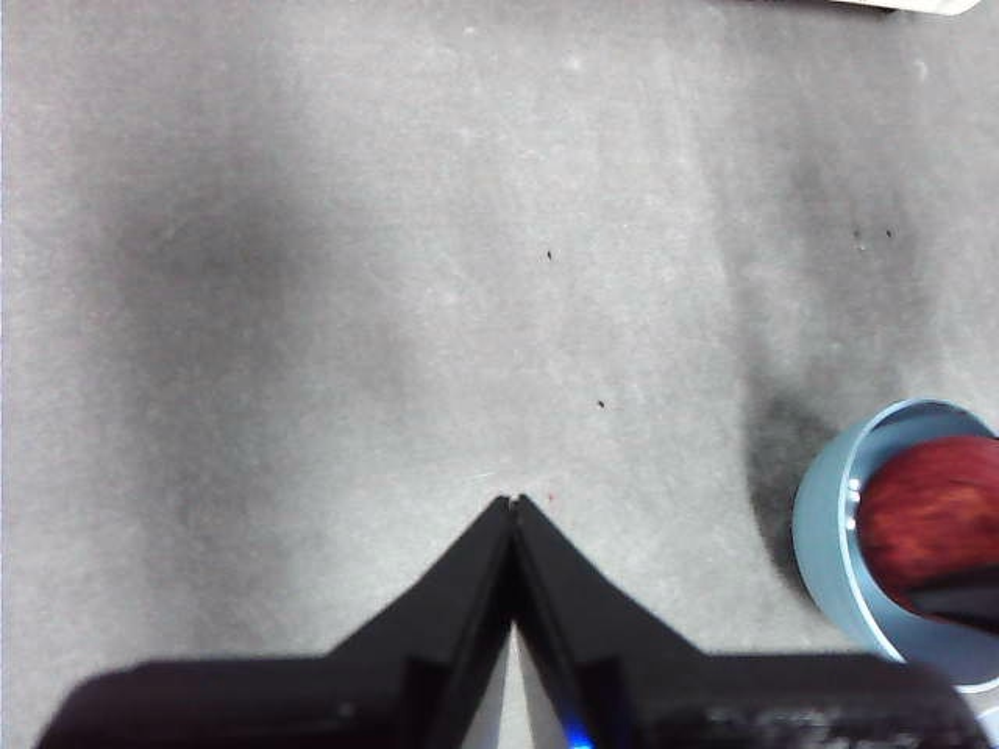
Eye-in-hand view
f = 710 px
Prompt: Give me the side offset to the bowl at (840, 584), measured from the fingertips.
Response: 12.9 cm right.

Prompt: If I want the jaws centered on the bowl at (840, 584) vertically in the wrist view, how far up or down do I go?
Response: 10.5 cm down.

Prompt: Quick one: lateral offset from the jaws to the apple?
Response: 16.2 cm right.

Prompt: Camera-to-apple range?
Response: Around 27.9 cm.

Prompt: Advance the TCP 30 cm along its approach direction: would it remain short of the bowl at (840, 584)? Write 1 for yes and 0 for no.
Response: 0

